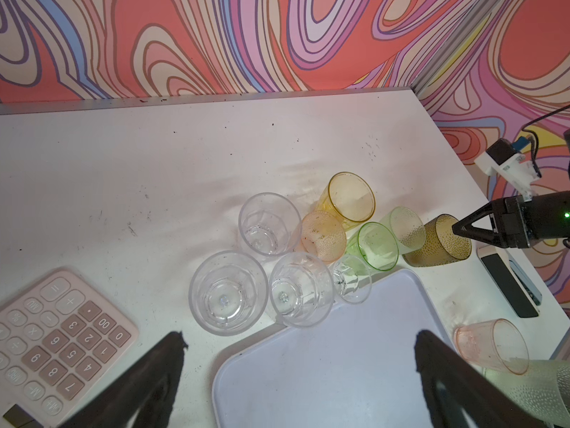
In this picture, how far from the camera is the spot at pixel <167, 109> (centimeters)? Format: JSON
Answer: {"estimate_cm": 43.8}
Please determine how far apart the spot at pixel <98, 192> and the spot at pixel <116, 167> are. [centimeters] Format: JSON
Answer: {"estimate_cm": 4.4}
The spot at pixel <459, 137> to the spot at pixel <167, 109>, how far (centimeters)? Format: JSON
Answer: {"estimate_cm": 78.9}
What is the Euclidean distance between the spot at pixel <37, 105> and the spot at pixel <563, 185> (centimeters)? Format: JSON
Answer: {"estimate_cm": 105.1}
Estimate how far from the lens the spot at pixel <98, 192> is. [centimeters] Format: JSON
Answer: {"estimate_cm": 35.2}
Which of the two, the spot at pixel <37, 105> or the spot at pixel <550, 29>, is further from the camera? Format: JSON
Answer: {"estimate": "spot at pixel <550, 29>"}
